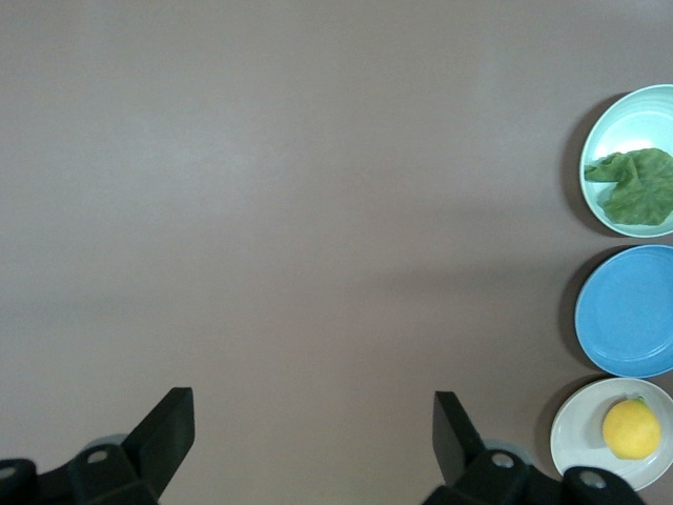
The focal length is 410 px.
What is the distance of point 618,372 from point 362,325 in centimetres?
38.8

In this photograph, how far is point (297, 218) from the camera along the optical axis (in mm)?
569

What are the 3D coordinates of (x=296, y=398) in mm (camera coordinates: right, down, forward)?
(-66, 213, 615)

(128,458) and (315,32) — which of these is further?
(315,32)

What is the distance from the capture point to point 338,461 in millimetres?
634

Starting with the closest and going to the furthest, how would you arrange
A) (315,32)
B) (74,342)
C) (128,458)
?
(128,458)
(315,32)
(74,342)

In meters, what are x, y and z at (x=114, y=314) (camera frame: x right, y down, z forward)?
(-0.328, 0.083, 0.589)

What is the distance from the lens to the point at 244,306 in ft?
1.94

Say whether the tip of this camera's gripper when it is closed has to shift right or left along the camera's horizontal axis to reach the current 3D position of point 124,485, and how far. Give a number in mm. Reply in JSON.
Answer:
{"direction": "left", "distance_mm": 37}

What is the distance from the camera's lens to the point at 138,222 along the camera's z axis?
1.860 feet

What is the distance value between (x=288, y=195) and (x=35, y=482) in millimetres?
485

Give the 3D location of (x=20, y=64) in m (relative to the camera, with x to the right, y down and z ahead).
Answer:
(-0.418, -0.252, 0.530)

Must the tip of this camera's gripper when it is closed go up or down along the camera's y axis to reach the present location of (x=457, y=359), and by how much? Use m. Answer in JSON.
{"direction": "down", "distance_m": 0.091}

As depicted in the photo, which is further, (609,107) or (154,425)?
(609,107)

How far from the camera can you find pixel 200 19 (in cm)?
52.4

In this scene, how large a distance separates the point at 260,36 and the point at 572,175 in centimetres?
46.4

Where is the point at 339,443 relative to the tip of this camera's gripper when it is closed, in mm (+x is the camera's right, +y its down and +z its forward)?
(9, 226, 465)

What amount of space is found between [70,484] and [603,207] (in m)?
0.65

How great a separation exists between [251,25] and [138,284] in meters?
0.39

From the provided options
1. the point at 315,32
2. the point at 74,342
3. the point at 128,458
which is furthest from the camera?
the point at 74,342

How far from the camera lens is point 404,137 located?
1.814 feet

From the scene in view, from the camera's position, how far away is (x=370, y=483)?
641 mm

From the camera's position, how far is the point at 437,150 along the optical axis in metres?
0.56

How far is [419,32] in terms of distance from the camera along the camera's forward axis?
0.53 metres

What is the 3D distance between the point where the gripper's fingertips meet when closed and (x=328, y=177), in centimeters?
43.1

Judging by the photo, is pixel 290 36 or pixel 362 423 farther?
pixel 362 423

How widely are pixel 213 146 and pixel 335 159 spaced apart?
166 mm
